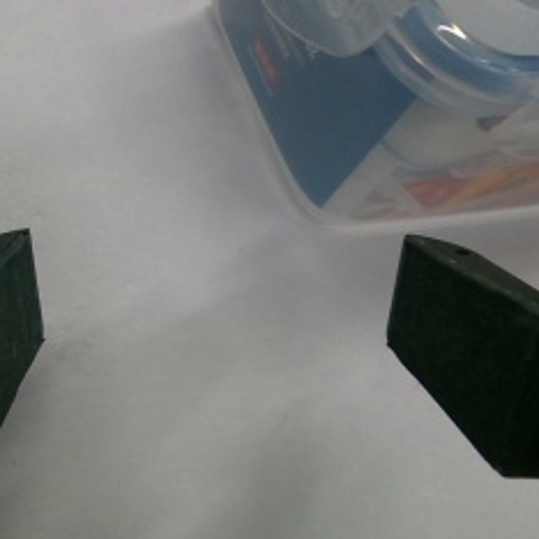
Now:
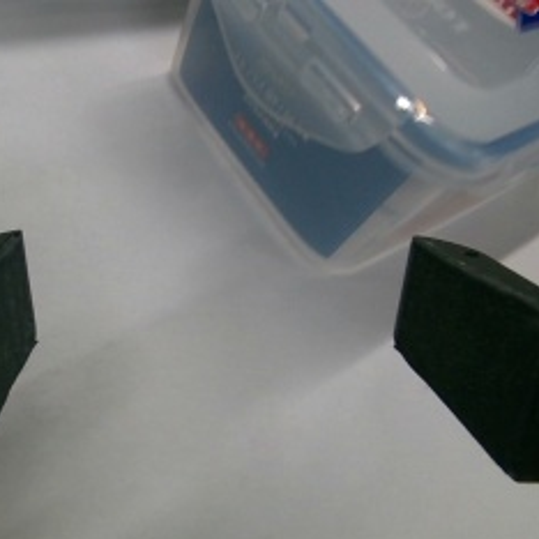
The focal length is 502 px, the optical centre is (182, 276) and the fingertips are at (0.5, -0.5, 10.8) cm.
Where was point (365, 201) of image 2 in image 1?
[365, 133]
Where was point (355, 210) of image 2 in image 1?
[354, 146]
